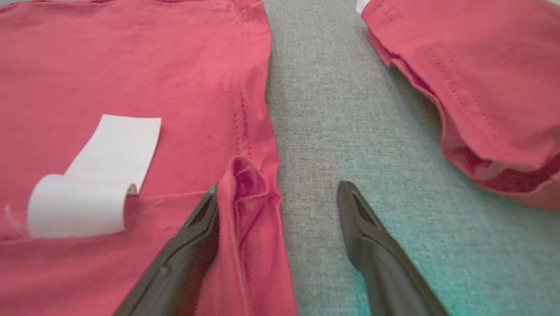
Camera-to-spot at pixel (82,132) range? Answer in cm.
10.9
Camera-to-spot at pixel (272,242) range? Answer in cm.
8.6
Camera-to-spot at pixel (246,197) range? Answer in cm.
9.3
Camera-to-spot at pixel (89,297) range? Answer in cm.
7.3
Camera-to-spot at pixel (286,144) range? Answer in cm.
11.4
